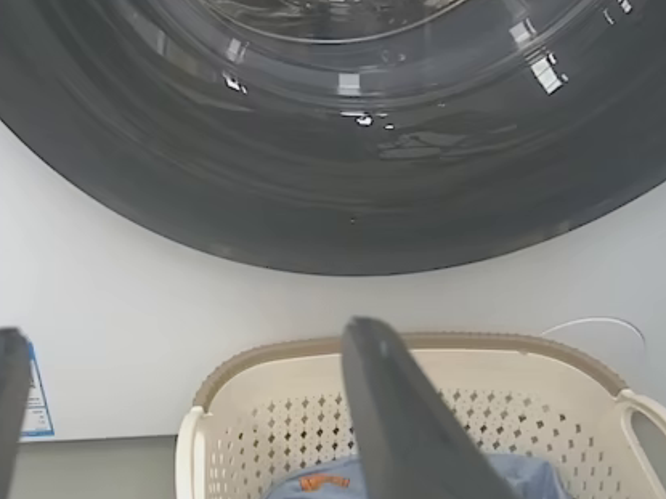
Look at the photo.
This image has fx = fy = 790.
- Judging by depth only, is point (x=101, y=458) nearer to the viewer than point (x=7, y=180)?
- no
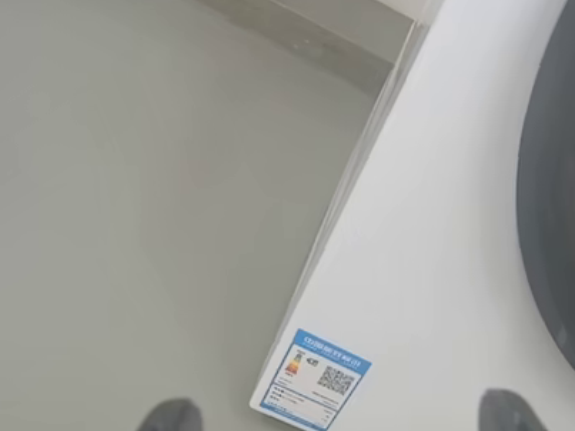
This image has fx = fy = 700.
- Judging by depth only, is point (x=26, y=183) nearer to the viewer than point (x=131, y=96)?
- yes
